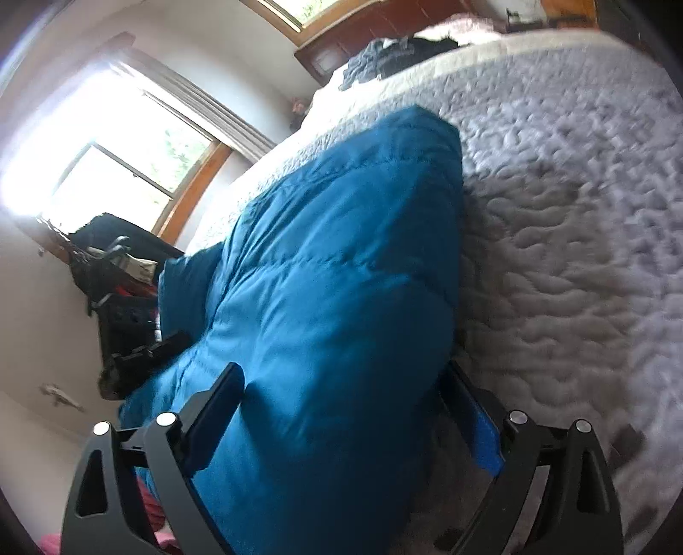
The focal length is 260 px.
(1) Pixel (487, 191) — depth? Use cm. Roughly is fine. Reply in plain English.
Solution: Roughly 18 cm.
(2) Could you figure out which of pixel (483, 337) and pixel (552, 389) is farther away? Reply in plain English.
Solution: The more distant is pixel (483, 337).
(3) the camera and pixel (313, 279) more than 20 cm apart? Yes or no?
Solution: No
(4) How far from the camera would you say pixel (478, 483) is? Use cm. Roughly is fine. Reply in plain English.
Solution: It's roughly 11 cm from the lens.
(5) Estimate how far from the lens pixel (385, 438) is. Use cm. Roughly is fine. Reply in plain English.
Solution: About 8 cm.
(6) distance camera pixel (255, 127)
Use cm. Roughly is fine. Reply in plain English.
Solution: 213 cm.
